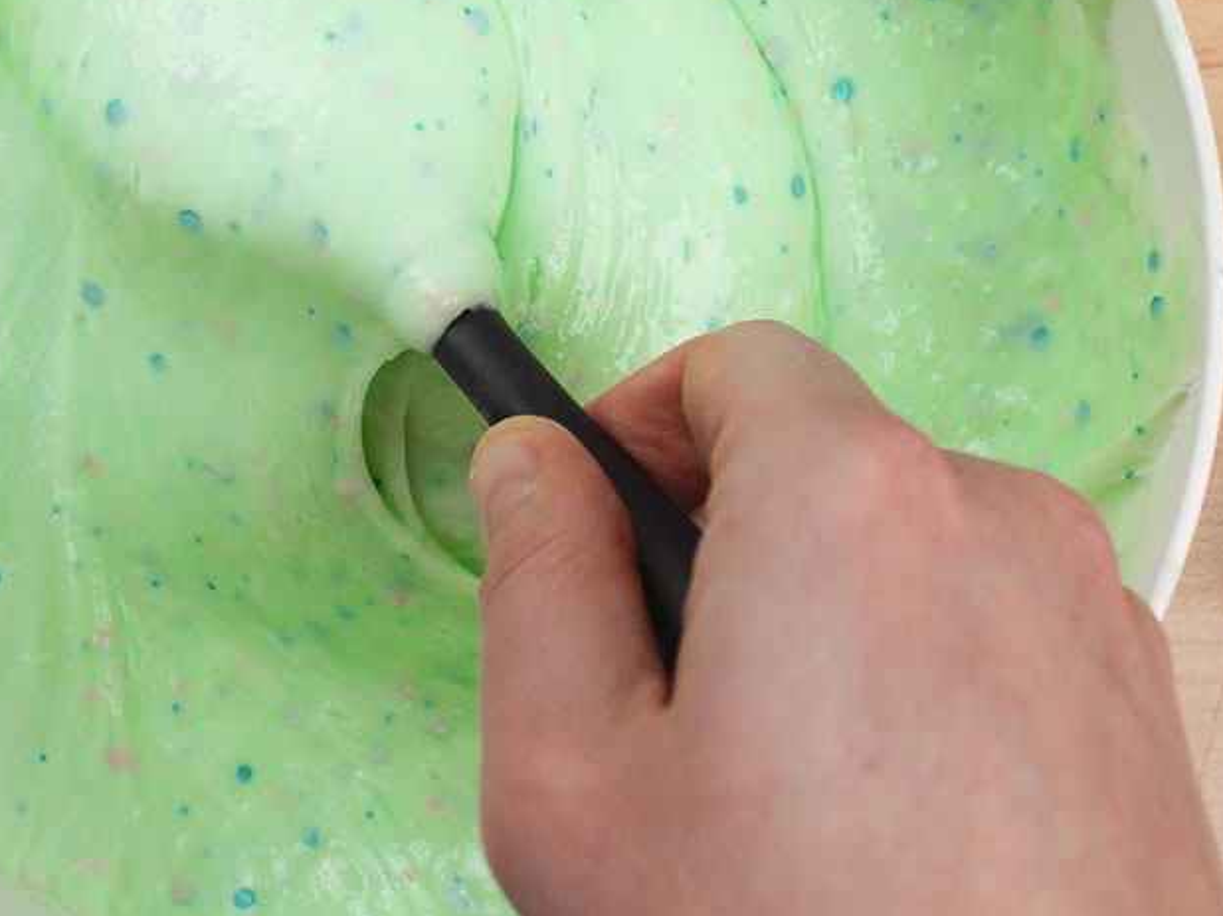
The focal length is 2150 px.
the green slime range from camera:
31.5 cm
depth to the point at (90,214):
32.9 cm
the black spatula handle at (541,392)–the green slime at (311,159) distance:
5.7 cm
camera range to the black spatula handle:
27.9 cm
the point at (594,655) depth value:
22.3 cm
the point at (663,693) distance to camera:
22.2 cm
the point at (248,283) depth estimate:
32.3 cm
